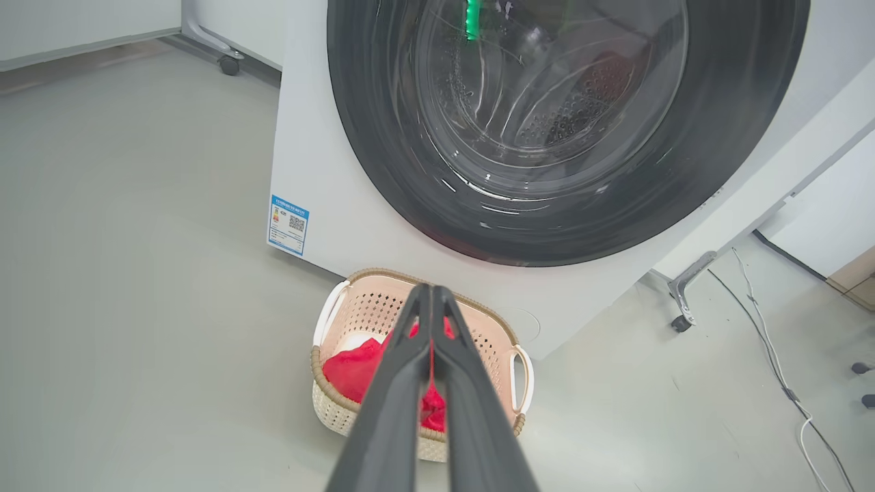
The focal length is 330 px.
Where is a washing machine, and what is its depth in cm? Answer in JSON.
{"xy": [515, 134], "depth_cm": 44.7}
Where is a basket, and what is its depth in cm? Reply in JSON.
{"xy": [366, 299], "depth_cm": 51.0}
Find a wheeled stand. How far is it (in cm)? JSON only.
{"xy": [685, 320], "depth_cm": 101.8}
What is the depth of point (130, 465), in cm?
33.9
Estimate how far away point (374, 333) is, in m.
0.550
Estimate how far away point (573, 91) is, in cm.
40.2
